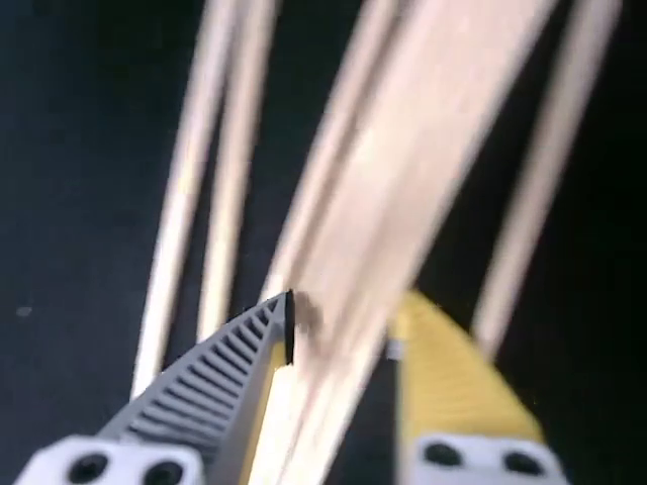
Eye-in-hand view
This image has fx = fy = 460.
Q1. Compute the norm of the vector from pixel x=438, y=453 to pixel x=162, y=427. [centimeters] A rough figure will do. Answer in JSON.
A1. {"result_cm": 5}

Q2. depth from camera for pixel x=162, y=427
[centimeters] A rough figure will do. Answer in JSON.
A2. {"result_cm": 8}

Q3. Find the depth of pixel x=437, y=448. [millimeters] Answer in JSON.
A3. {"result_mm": 78}

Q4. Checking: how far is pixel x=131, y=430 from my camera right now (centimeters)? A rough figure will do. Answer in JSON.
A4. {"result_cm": 8}

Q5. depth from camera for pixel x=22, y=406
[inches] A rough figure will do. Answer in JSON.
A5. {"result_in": 7}

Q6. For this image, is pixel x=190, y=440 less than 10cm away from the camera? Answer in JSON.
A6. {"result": true}

